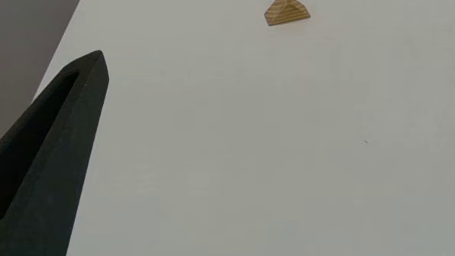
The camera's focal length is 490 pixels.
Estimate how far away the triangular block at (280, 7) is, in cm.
55.6
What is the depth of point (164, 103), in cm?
45.9
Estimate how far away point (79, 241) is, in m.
0.359
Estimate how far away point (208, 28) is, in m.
0.541
